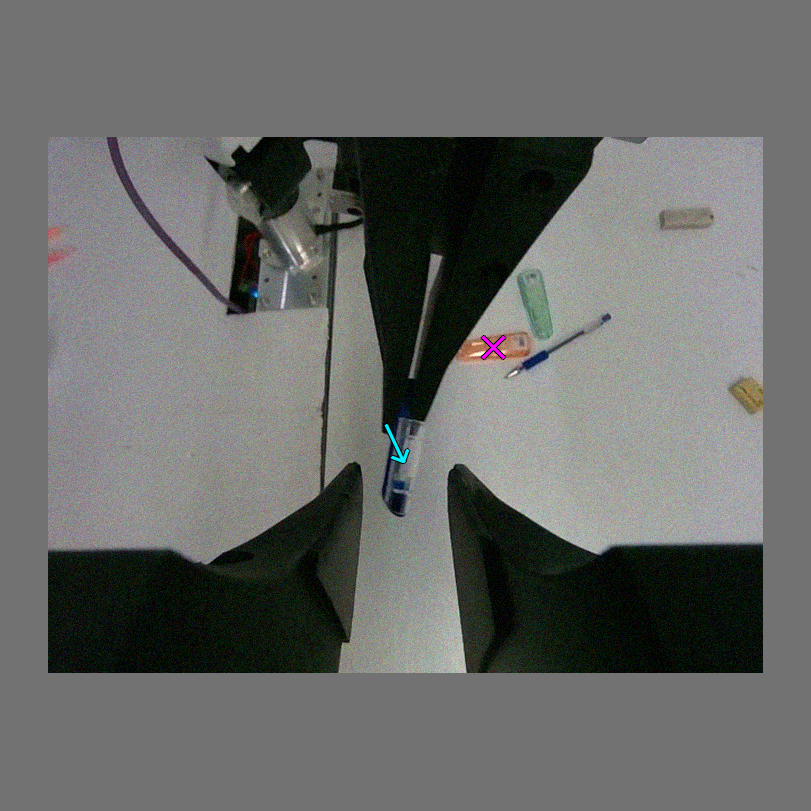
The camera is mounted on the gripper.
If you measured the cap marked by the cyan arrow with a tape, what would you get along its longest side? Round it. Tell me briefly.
4 cm end to end.
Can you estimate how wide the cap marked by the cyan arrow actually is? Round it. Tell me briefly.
1 cm wide.
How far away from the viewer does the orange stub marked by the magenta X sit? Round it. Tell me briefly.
48 cm from the camera.
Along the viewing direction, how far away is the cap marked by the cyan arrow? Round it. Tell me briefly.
It's about 16 cm away.
